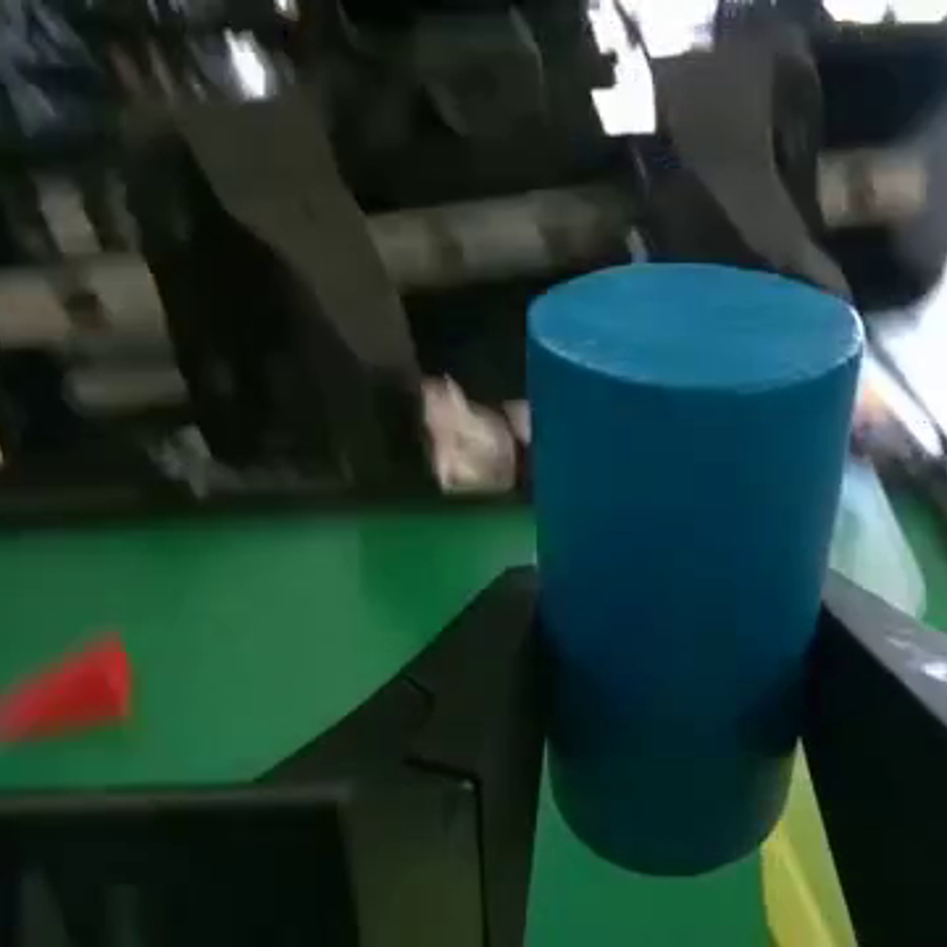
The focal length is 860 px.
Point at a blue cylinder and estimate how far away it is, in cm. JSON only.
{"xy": [695, 359], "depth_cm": 7.0}
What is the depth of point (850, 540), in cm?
49.7
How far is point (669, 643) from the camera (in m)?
0.08
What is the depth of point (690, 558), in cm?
7.4
